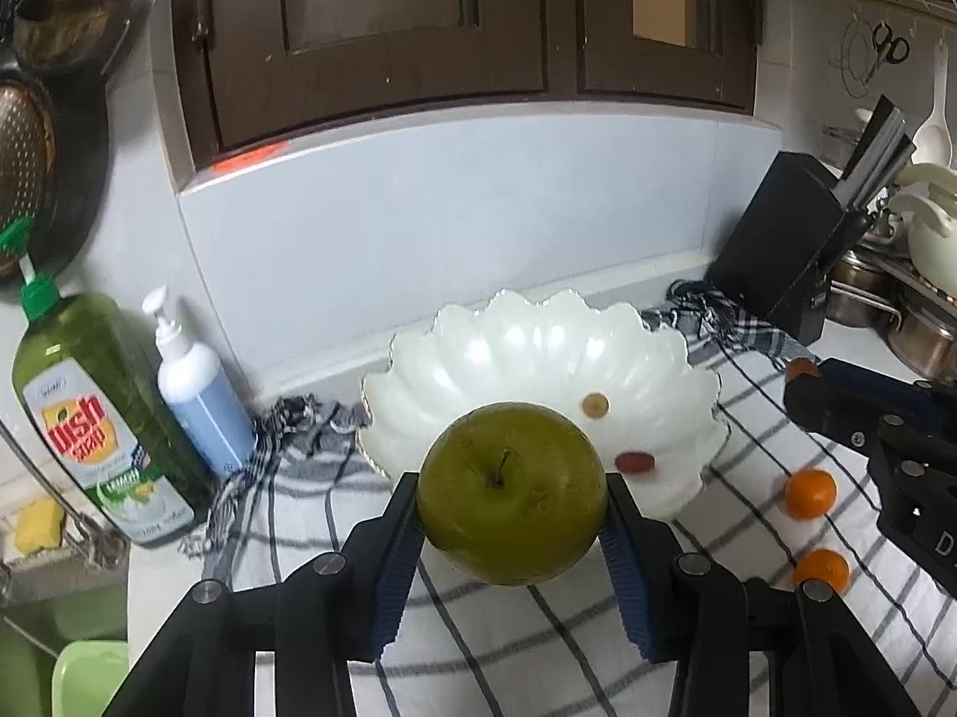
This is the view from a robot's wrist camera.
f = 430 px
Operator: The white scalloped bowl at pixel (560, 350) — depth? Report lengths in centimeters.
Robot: The depth is 42.5 cm.
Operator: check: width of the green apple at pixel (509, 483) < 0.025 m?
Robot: Nope.
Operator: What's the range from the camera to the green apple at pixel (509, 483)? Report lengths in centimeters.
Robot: Approximately 9.2 cm.
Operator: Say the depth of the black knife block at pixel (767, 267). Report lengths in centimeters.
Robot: Maybe 44.3 cm.
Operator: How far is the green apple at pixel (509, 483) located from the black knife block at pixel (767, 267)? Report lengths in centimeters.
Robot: approx 49.2 cm
